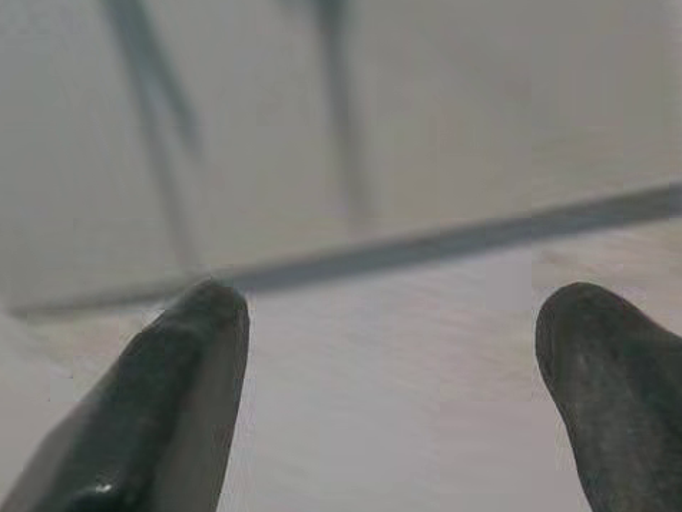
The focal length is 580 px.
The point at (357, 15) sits 5 inches from the camera.
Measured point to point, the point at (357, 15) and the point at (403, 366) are 4 inches apart.
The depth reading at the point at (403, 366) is 7 inches.
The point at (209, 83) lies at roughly 6 inches from the camera.
